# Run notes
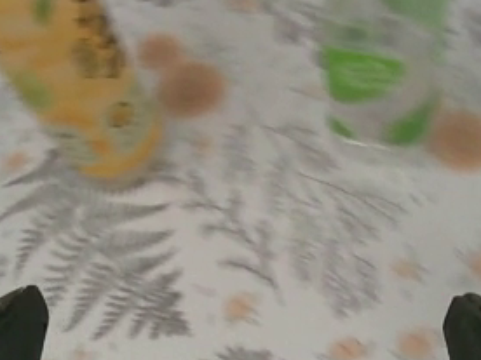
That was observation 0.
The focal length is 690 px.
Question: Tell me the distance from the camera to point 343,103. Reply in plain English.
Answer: Around 35.8 cm.

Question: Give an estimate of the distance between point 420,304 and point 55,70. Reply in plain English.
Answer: I get 21.7 cm.

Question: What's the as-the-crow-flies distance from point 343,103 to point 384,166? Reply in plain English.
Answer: 6.0 cm

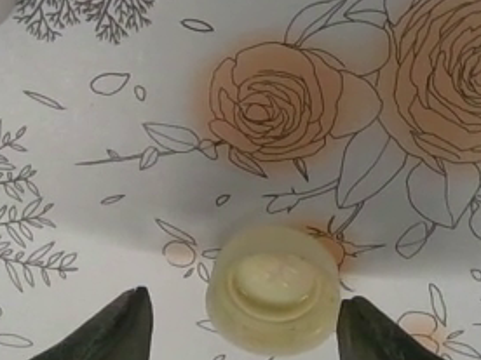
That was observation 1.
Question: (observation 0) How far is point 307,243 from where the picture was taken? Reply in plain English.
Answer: I'd estimate 38.1 cm.

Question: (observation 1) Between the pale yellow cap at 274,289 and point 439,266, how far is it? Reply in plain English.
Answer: About 3.8 cm, straight-line.

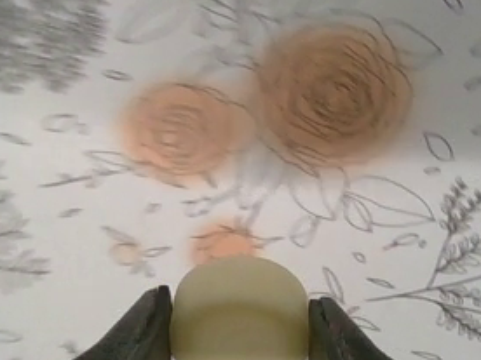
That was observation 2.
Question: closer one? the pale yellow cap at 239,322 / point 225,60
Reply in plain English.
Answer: The nearer one is the pale yellow cap at 239,322.

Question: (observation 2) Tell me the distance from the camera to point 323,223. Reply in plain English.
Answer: 19.2 cm from the camera.

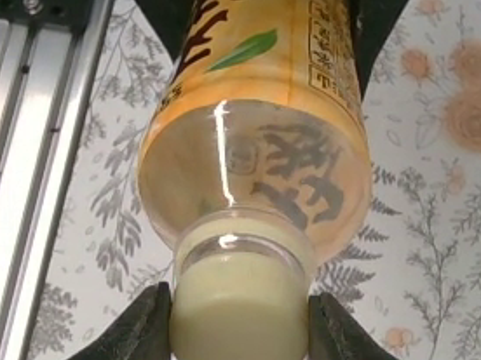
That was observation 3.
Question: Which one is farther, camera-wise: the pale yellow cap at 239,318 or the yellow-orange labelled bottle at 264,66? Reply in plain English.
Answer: That would be the yellow-orange labelled bottle.

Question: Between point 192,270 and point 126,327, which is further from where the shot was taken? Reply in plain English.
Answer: The more distant is point 192,270.

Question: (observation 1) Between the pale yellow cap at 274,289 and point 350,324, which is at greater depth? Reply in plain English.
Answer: I think the pale yellow cap at 274,289.

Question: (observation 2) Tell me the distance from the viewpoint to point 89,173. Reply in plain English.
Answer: It's 19.5 cm away.

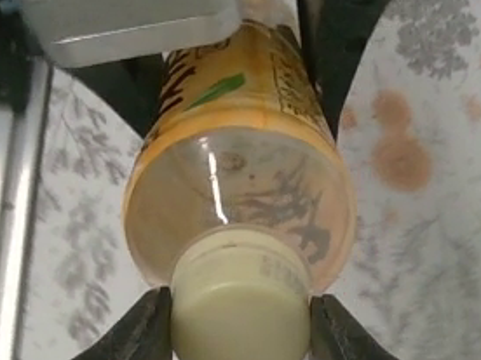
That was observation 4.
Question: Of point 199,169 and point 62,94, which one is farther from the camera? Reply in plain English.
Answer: Point 62,94 lies farther out.

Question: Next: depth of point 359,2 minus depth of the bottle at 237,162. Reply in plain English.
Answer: It's 3.5 cm farther away.

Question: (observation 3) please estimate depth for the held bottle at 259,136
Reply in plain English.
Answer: Looks like 15.9 cm.

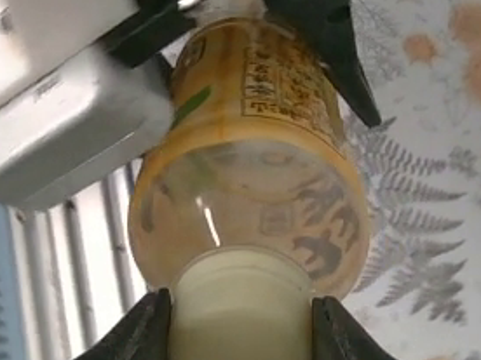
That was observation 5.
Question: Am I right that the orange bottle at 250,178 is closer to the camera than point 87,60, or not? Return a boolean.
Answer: False

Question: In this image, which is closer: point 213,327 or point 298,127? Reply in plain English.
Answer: Looks like point 213,327.

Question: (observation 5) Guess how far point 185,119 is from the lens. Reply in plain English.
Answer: The camera is 17.2 cm from point 185,119.

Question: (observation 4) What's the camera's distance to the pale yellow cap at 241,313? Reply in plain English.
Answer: That's 13.9 cm.

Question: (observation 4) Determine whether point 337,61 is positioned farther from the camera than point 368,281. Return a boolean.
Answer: False

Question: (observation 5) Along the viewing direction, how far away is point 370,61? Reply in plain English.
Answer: Roughly 47.1 cm.

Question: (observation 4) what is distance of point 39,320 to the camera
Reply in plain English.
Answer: I'd say 43.0 cm.

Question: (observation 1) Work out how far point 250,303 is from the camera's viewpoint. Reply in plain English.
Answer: About 15.7 cm.

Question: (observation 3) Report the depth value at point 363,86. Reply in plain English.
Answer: About 24.7 cm.

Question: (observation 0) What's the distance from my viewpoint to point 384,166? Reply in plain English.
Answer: Somewhere near 39.9 cm.

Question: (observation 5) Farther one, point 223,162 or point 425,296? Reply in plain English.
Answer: I'd go with point 425,296.

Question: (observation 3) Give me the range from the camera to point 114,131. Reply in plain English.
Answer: That's 45.0 cm.

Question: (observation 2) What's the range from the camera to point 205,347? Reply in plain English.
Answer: It's 14.0 cm away.

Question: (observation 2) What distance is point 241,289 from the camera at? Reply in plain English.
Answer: It's roughly 13.9 cm from the lens.

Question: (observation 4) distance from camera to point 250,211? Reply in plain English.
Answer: Close to 16.8 cm.

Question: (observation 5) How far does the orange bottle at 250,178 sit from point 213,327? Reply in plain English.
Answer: Best guess: 4.4 cm.

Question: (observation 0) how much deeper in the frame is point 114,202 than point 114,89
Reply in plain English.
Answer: It's 6.1 cm farther away.

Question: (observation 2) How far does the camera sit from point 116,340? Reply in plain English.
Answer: It's about 11.0 cm away.

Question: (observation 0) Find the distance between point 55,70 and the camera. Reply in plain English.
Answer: Its depth is about 32.2 cm.

